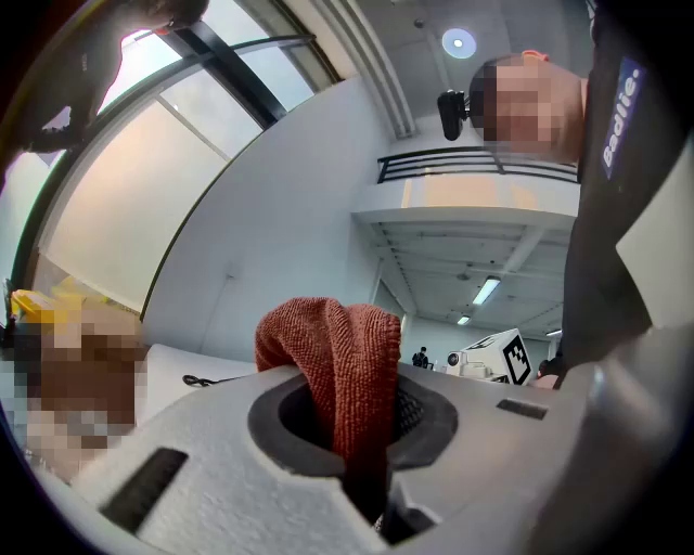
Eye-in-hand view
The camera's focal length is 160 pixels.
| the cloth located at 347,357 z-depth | 7.1 centimetres |
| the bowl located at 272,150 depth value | no bowl visible |
